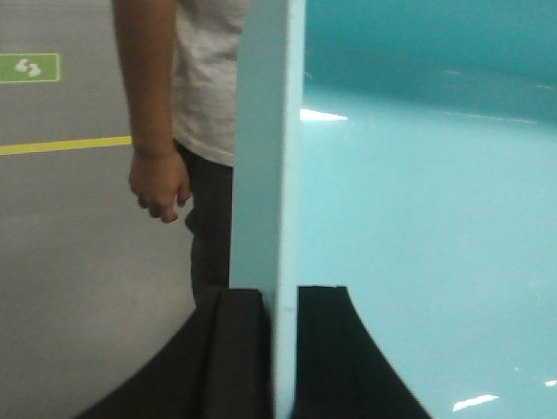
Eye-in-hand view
(1) Point to the blue bin, then give the depth in centimetres.
Solution: column 432, row 213, 23.4 centimeters
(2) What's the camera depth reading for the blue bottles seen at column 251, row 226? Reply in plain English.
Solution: I can't see the blue bottles here.
(3) Tell me the distance between the camera and point column 266, row 224. Reply in plain English.
Solution: Along the camera's viewing axis, point column 266, row 224 is 12.4 centimeters out.
